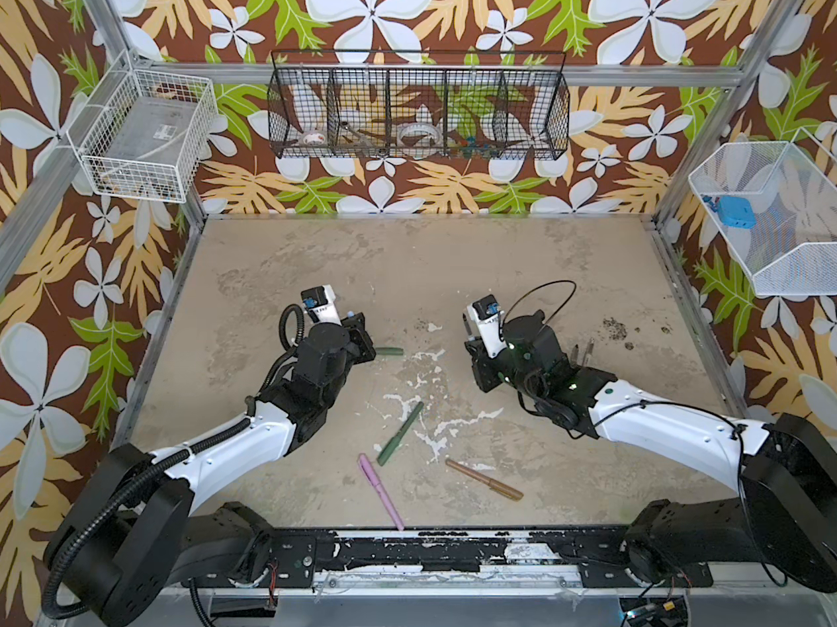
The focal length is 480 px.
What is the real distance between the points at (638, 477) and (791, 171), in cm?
59.5
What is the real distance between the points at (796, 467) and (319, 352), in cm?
53.3
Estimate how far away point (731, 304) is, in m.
1.006
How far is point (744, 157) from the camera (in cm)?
97.0
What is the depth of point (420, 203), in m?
1.242
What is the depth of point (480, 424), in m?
0.898
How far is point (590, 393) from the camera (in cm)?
61.0
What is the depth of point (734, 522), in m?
0.508
